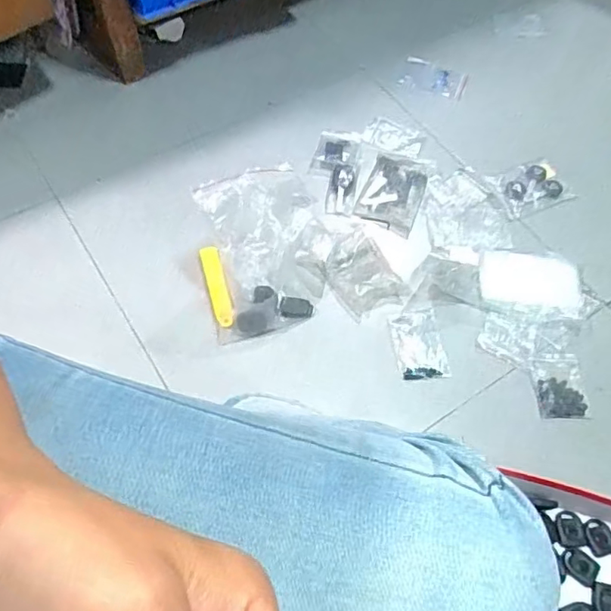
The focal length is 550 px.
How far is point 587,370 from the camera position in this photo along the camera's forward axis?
0.73 meters

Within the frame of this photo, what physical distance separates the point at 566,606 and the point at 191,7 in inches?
39.47

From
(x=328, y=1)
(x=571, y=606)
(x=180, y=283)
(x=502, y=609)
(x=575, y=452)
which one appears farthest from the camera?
(x=328, y=1)

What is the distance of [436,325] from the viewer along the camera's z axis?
75.4 cm

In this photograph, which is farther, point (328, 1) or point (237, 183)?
point (328, 1)

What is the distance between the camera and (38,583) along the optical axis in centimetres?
10.7

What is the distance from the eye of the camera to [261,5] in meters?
1.00

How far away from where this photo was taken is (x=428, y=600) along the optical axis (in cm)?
22.3

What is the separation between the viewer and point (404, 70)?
99.9 centimetres

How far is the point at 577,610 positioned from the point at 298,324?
457mm

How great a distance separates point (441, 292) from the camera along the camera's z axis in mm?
763

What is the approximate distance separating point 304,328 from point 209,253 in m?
0.17

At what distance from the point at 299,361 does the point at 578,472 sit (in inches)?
14.65

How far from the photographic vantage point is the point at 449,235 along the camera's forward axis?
0.82 metres

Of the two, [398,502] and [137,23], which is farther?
[137,23]

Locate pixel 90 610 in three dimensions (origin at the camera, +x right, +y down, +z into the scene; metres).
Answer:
(-0.042, 0.060, 0.105)

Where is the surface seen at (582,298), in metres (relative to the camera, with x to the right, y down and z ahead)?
(0.392, -0.010, 0.780)

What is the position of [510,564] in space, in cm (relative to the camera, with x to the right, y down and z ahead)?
(8.7, 11.0, 23.1)

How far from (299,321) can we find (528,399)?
316 mm

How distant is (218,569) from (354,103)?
1.05m

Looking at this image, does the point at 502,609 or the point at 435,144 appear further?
the point at 435,144

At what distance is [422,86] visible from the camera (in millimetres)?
993

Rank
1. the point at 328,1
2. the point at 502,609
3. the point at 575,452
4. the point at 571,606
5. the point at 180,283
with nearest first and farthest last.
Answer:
the point at 502,609 < the point at 571,606 < the point at 575,452 < the point at 180,283 < the point at 328,1
